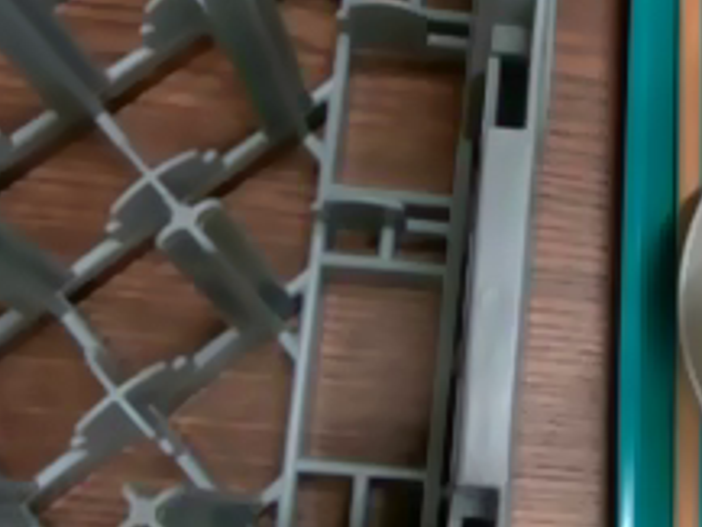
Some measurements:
Range to point 257,373 (inches)?
11.3 in
Give me the range from the camera to point 237,438. Give it in inches.
11.1 in
Please verify whether the lens is less than 5.2 in from point 622,69. Yes or no?
No
For this image, determine the depth of point 1,202. Give it in inches.
12.1 in
